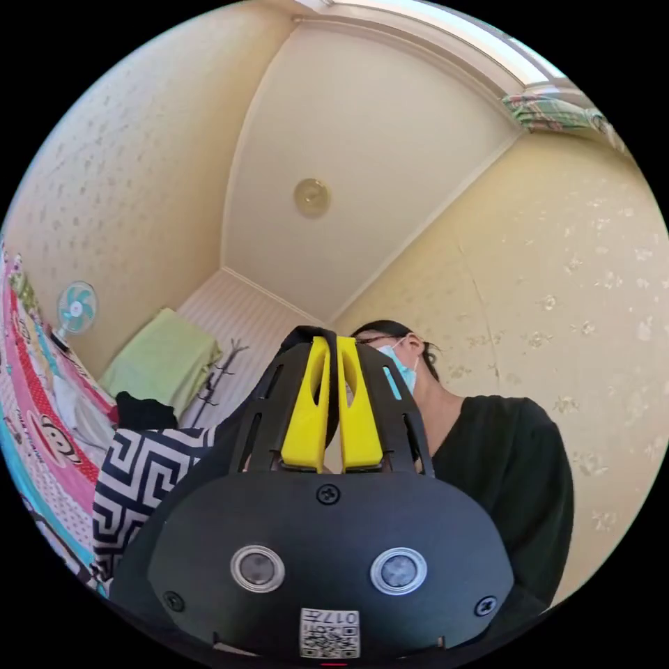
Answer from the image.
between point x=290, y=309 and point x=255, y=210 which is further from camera Point x=290, y=309 sits farther back.
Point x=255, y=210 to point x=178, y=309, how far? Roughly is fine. My estimate is 1.8m.
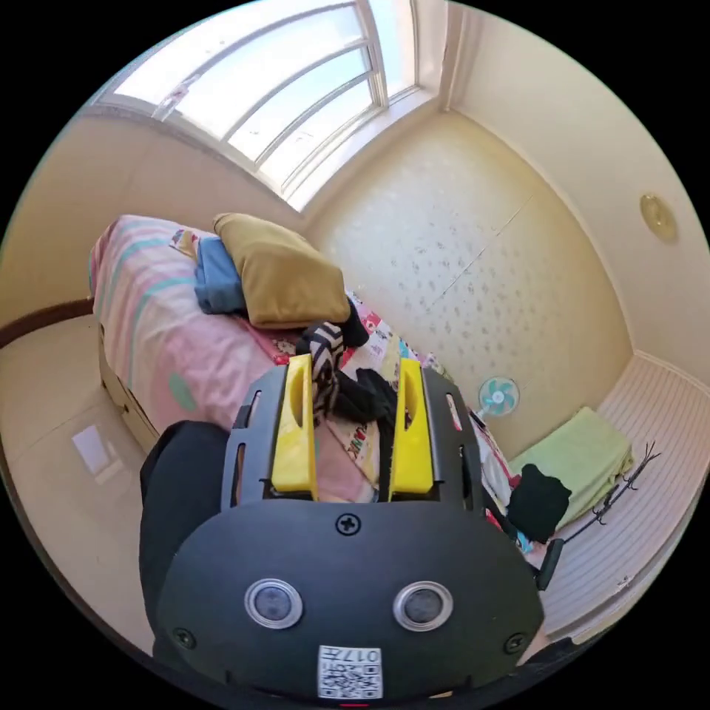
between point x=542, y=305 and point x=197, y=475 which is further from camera Point x=542, y=305 sits farther back.
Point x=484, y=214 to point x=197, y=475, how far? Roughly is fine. My estimate is 2.2m.
